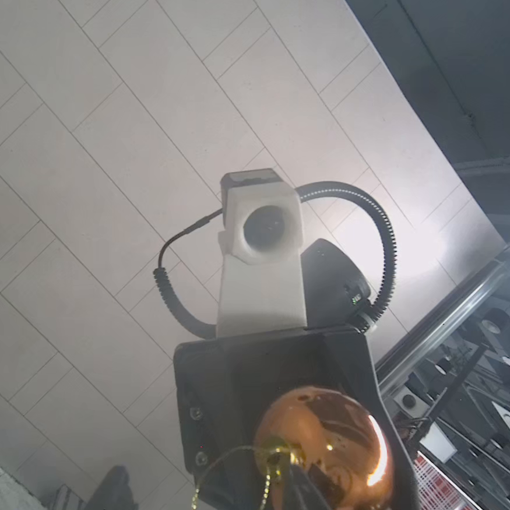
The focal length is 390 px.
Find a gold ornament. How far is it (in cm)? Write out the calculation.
Pixel: (315, 423)
Edges: (257, 449), (392, 474)
Span in the image = sqrt((392 - 257)^2 + (474 - 449)^2) = 137 px
Real span: about 4.5 cm
Depth = focal length * real span / span in the image = 390 * 4.5 / 137 = 12.8 cm
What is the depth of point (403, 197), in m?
0.751
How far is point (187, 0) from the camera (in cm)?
63.5
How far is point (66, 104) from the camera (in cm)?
62.5
